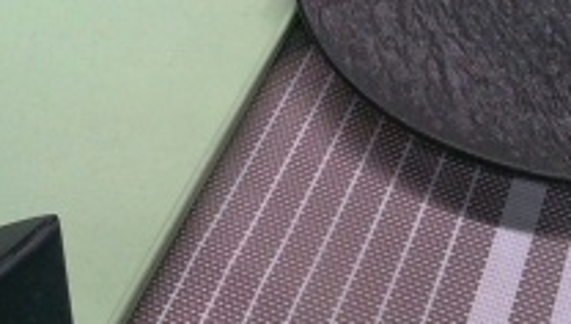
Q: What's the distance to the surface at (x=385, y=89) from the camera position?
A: 200 millimetres
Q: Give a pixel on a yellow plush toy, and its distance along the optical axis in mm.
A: Yellow plush toy not found
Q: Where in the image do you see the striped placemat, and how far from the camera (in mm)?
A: (x=385, y=240), 194 millimetres
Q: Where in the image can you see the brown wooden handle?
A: Not found
